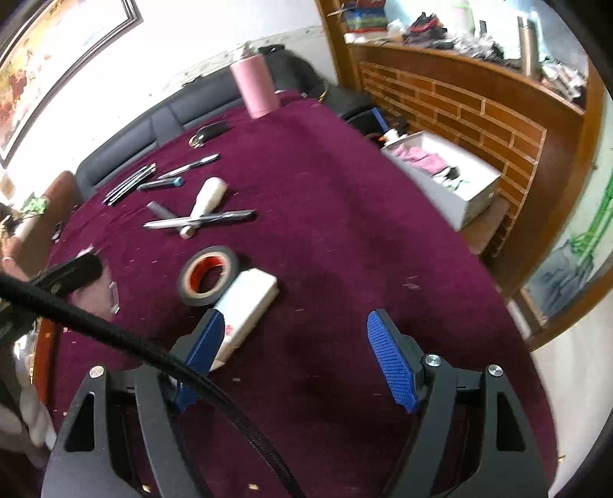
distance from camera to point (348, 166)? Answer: ~24.5 centimetres
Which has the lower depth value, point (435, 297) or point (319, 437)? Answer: point (319, 437)
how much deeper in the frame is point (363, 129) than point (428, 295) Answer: ~80.1 centimetres
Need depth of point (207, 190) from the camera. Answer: ~26.7 centimetres
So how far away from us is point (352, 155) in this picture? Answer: ~25.5 centimetres
